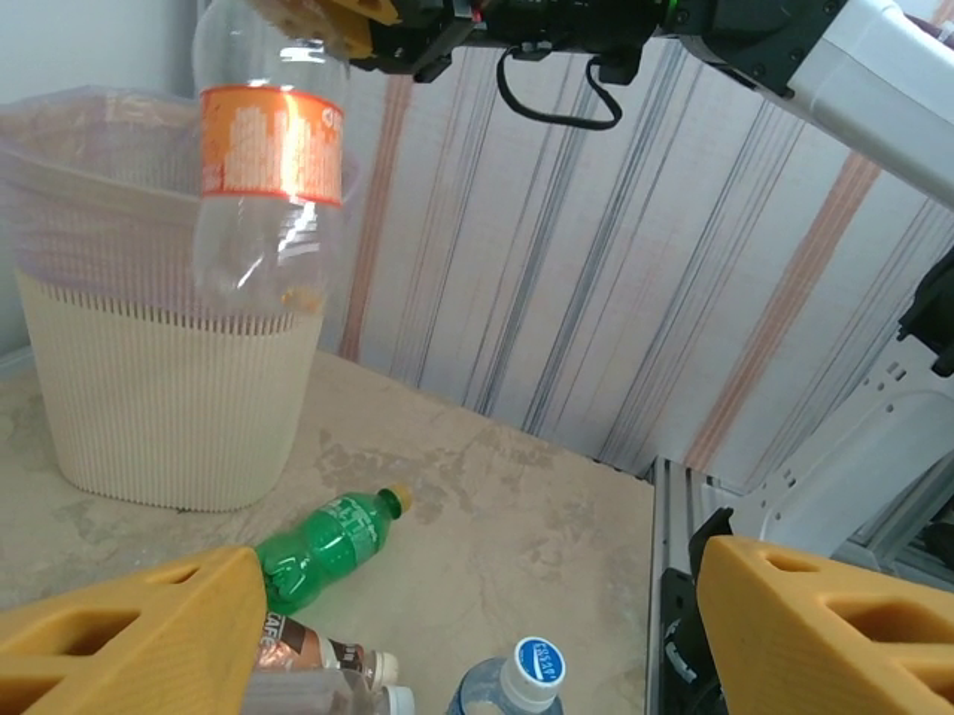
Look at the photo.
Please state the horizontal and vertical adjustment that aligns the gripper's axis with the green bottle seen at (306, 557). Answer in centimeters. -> Move the gripper 13.2 centimeters left and 27.1 centimeters down.
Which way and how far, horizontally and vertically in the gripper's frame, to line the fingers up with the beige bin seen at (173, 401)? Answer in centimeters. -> The alignment correction needed for the beige bin seen at (173, 401) in the gripper frame is 24.0 centimeters left and 16.4 centimeters down.
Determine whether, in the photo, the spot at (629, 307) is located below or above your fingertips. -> In the photo, the spot at (629, 307) is above the fingertips.
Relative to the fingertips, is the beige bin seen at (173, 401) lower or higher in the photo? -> In the photo, the beige bin seen at (173, 401) appears higher than the fingertips.
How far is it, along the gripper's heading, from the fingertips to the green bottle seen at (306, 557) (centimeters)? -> I'd say 26.8 centimeters.
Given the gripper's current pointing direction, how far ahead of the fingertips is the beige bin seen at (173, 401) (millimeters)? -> 326 millimeters or so.
